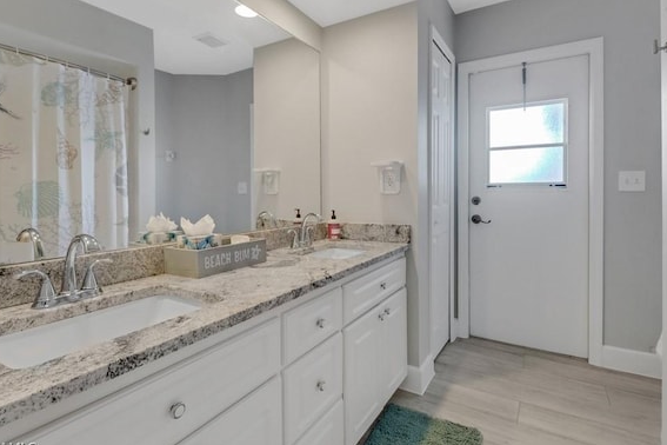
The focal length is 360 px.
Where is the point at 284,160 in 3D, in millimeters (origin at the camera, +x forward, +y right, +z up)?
(2092, -290, 366)

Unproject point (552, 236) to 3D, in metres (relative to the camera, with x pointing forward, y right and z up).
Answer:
(2.48, 1.51, -0.09)

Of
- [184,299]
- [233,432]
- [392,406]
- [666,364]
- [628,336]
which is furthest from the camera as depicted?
[628,336]

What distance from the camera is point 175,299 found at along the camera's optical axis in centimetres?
112

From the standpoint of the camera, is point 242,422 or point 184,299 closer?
point 242,422

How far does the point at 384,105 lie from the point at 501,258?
4.80 feet

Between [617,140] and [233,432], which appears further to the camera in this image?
[617,140]

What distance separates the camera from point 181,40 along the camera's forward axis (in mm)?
1433

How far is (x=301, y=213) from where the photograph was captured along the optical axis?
2200mm

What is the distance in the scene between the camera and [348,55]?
2177 mm

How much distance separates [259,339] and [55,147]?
2.72 feet

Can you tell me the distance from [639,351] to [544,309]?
1.78ft

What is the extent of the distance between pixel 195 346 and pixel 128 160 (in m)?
0.80

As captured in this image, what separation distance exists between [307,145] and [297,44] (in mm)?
588

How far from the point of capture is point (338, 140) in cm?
224

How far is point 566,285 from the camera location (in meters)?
2.46

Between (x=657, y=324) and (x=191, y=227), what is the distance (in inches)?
106

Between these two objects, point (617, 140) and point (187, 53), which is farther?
point (617, 140)

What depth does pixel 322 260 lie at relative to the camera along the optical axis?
1577 mm

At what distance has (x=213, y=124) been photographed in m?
1.59

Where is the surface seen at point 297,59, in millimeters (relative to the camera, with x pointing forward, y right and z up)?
(2092, -216, 969)

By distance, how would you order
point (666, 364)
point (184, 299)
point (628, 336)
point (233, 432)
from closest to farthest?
point (233, 432)
point (184, 299)
point (666, 364)
point (628, 336)

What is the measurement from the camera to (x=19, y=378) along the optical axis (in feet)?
1.89
